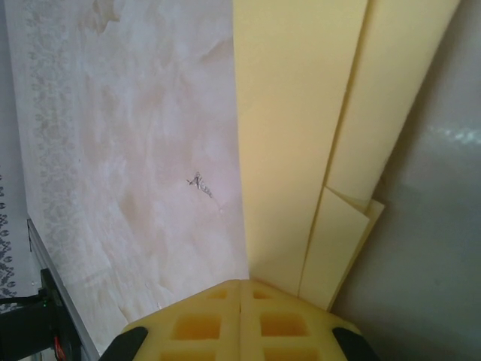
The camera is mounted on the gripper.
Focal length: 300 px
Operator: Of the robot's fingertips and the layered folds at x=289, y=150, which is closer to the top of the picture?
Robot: The layered folds at x=289, y=150 is closer to the top edge than the robot's fingertips.
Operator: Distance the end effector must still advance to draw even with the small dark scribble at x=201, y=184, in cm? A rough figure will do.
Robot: Around 3 centimetres forward.
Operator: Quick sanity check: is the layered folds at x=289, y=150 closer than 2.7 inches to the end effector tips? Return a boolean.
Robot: true
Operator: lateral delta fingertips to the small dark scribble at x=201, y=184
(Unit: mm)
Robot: Approximately 15 millimetres left.
